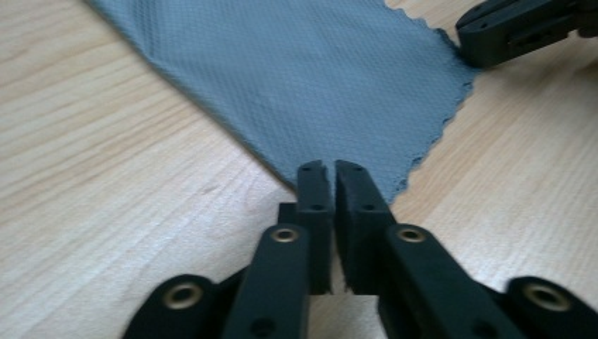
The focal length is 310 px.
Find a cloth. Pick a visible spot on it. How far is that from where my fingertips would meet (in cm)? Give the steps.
Where the fingertips would meet: pixel (325, 190), depth ≈ 11.4 cm
Cloth: pixel (329, 79), depth ≈ 13.6 cm
Ahead = object depth - fingertip depth = 13.6 - 11.4 = 2.2 cm
Right of the fingertips ≈ 0.4 cm
Down from the fingertips ≈ -4.7 cm
Straight-line distance = √(ahead² + right² + down²) = √(2.2² + 0.4² + (-4.7)²) = 5.2 cm
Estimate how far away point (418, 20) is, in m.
0.173
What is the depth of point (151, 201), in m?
0.109
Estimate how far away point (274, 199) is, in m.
0.113
